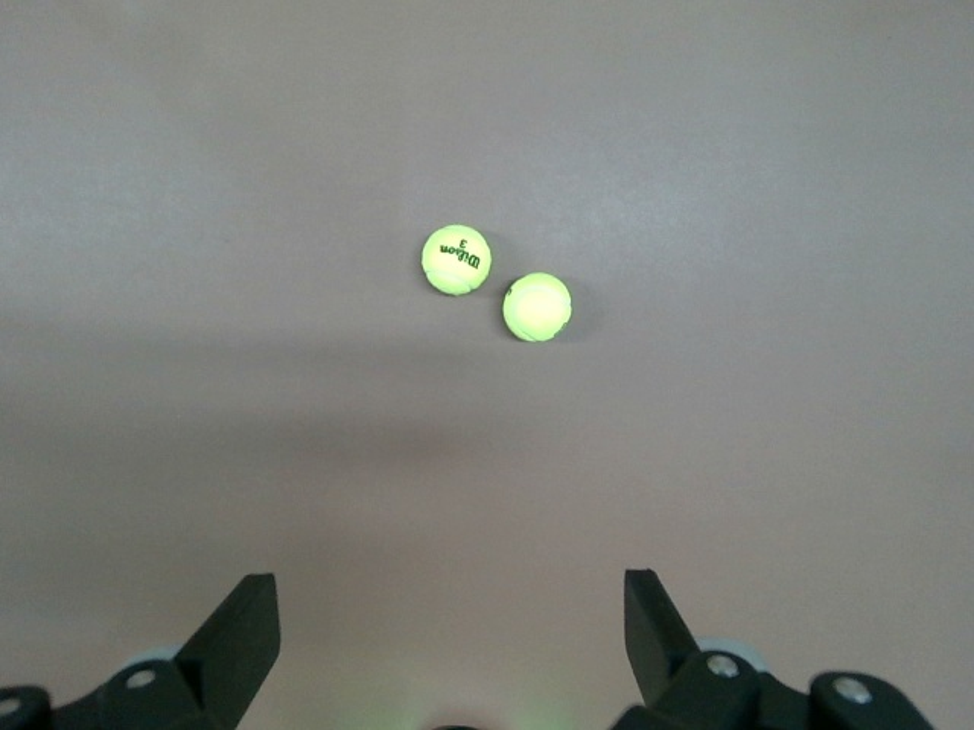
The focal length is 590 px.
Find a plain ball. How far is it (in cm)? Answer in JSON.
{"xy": [536, 307], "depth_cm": 56.2}
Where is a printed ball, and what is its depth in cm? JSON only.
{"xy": [455, 257], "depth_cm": 55.9}
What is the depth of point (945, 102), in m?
0.570
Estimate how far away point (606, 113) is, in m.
0.586
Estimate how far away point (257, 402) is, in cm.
65.6
